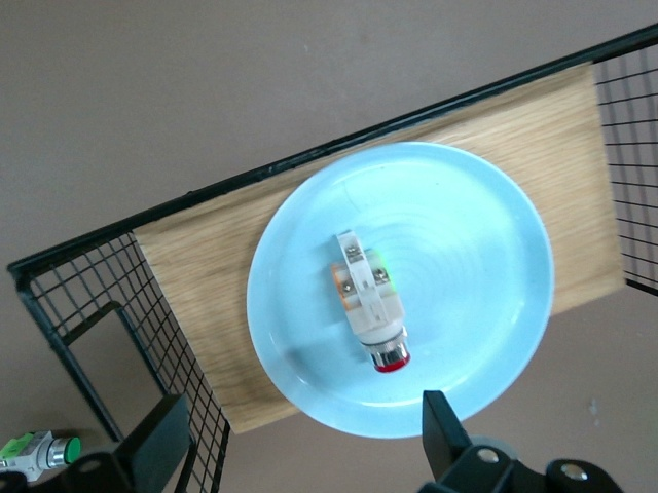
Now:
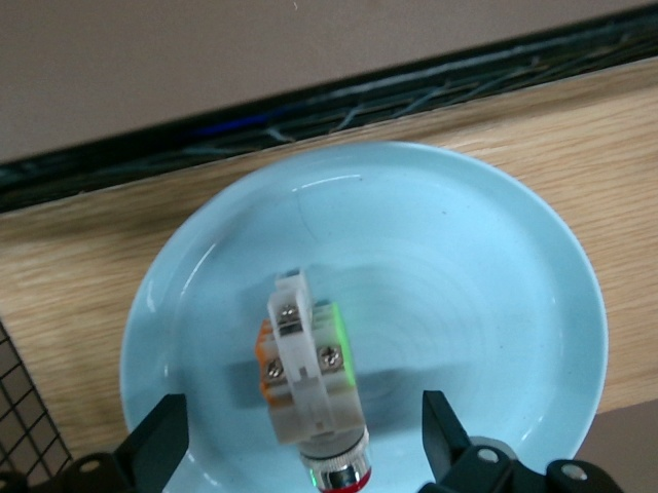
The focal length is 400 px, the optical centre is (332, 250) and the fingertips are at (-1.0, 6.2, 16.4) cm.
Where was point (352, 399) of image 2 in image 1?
[396, 300]
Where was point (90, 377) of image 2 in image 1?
[216, 320]
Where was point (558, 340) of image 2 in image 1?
[522, 261]
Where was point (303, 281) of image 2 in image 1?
[354, 236]
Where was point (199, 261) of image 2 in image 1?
[287, 231]
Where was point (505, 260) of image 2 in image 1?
[480, 211]
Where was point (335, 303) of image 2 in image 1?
[375, 249]
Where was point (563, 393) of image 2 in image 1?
[530, 297]
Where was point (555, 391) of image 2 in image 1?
[524, 297]
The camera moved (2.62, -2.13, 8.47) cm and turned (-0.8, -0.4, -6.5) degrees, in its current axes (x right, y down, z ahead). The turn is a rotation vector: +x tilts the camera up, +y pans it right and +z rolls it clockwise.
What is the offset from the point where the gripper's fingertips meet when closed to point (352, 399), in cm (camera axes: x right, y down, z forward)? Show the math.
Match in image 1: (396, 300)
Lens distortion: small
With the camera's turn undone = (396, 300) rotated by (0.8, 0.4, 6.5) degrees = (393, 301)
Parallax in y = 301 - 399 = -98 px
Pixels from centre = 301 - 250 = 51 px
Depth = (focal length * move down - pixels from centre * move ahead) / parallax = (400 * (-2.13) - 51 * 8.47) / (-98) = (-852 - 431.97) / (-98) = -1283.97 / (-98) = 13.1 cm
Right of the camera = (x - centre x) * depth / focal length = (352 - 332) * 13.1 / 400 = 0.7 cm
Down from the camera = (y - centre y) * depth / focal length = (399 - 250) * 13.1 / 400 = 4.9 cm
From the fingertips = (right, down, depth) - fingertips = (0.7, 4.9, 13.1) - (-1.0, 6.2, 16.4) = (1.7, -1.3, -3.3) cm
Between the fingers? maybe
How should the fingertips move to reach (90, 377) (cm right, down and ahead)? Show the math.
Match in image 1: (216, 320)
Lens distortion: small
With the camera's turn undone = (216, 320) rotated by (0.8, 0.4, 6.5) degrees = (212, 301)
Parallax in x = 212 - 90 = 122 px
Pixels from centre = 212 - 332 = -120 px
Depth = (focal length * move right - pixels from centre * move ahead) / parallax = (400 * 2.62 - (-120) * 8.47) / 122 = (1048 - (-1016.4)) / 122 = 2064.4 / 122 = 16.9 cm
Right of the camera: about -10.3 cm
Down from the camera: about 5.5 cm
From the fingertips = (right, down, depth) - fingertips = (-10.3, 5.5, 16.9) - (-1.0, 6.2, 16.4) = (-9.3, -0.7, 0.5) cm
Between the fingers? no
